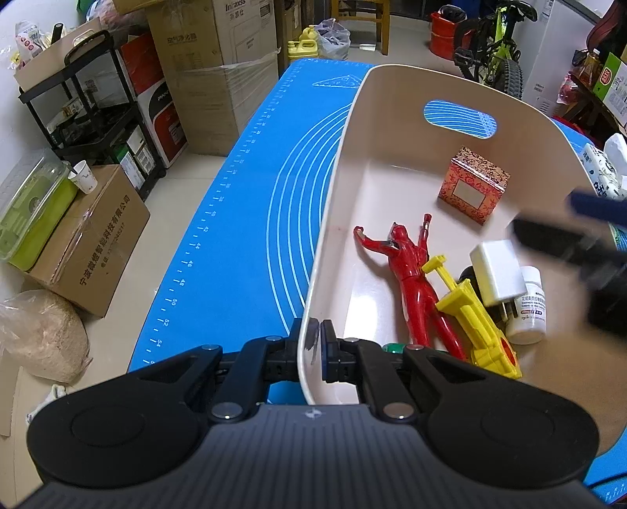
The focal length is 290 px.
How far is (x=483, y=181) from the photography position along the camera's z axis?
23.7cm

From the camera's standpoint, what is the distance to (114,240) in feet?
2.29

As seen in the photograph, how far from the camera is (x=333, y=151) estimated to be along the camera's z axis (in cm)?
32.8

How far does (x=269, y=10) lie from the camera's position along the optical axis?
0.76 m

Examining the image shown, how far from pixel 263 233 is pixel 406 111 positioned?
188mm

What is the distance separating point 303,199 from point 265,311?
0.392ft

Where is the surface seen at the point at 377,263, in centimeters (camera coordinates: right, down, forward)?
(5.2, 0.7, 25.0)

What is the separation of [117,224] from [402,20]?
2950 mm

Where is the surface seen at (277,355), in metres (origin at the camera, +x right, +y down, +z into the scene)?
(-0.014, 0.036, 0.099)

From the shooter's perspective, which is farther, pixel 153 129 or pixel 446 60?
pixel 446 60

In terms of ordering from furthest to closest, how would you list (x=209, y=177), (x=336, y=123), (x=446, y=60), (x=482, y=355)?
(x=446, y=60), (x=209, y=177), (x=336, y=123), (x=482, y=355)

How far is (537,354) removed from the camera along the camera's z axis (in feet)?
0.61

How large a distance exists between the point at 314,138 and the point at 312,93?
0.396ft

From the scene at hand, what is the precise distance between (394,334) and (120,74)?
3.130 feet

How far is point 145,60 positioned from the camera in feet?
2.11

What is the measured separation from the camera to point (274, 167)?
314 millimetres

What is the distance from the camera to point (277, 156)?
32.4cm

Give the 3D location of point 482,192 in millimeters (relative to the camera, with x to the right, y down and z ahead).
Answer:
(159, -60, 246)

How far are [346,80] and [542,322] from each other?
1.476 ft

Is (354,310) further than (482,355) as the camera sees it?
Yes

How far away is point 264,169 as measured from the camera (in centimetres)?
31.4

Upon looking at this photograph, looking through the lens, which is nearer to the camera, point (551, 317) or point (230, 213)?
point (551, 317)

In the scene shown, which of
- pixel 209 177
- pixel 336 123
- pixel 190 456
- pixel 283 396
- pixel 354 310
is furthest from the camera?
pixel 209 177
